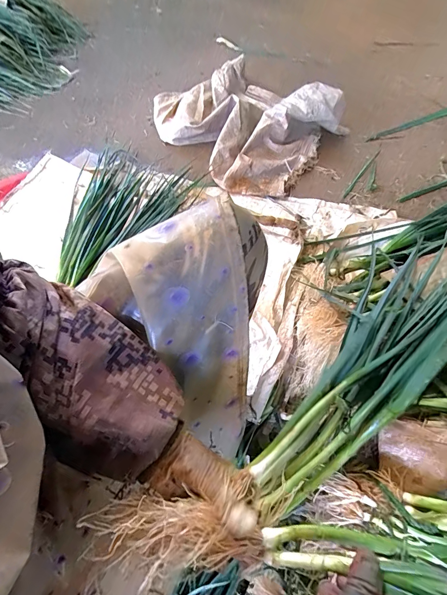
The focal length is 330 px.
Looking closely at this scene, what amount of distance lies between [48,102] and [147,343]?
4.384ft

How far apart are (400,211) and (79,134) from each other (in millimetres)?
1068

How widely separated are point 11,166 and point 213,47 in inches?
34.13

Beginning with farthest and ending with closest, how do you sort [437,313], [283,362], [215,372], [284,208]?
[284,208] > [283,362] > [437,313] > [215,372]

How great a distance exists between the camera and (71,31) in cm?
140.2

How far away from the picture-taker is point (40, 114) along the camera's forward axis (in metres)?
1.218

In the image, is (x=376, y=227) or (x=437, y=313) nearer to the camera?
(x=437, y=313)

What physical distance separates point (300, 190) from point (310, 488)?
2.557 ft

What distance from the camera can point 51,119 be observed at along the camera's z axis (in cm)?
121.2

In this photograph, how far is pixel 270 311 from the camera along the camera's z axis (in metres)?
0.740

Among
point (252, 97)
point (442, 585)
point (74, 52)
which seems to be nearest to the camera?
point (442, 585)

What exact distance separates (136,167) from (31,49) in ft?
2.811

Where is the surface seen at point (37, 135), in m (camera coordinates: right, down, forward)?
(-0.647, -0.565, 1.158)

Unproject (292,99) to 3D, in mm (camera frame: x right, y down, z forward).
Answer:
(188, -539, 903)

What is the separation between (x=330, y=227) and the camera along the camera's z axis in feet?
2.814

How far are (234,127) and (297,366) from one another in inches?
28.59

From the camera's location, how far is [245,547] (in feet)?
0.971

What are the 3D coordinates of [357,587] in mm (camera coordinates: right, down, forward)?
(104, 225, 259)

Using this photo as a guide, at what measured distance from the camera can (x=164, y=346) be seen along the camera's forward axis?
1.174 ft

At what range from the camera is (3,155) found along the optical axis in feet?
3.571

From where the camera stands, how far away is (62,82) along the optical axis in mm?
1333

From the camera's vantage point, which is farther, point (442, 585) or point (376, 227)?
point (376, 227)

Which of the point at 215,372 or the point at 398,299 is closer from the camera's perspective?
the point at 215,372
